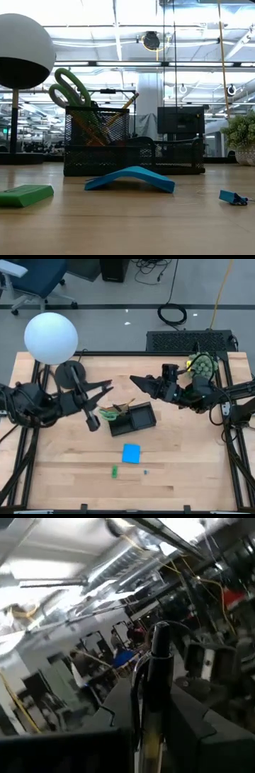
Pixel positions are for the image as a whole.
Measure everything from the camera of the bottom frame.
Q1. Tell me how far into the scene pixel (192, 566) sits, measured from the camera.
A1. roughly 4.87 m

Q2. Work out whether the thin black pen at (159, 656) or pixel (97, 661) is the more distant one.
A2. pixel (97, 661)

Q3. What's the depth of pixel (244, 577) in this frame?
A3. roughly 4.38 m

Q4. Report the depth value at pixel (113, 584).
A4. roughly 5.22 m

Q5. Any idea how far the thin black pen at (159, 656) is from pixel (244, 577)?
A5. roughly 5.02 m

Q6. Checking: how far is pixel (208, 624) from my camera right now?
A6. roughly 1.07 m

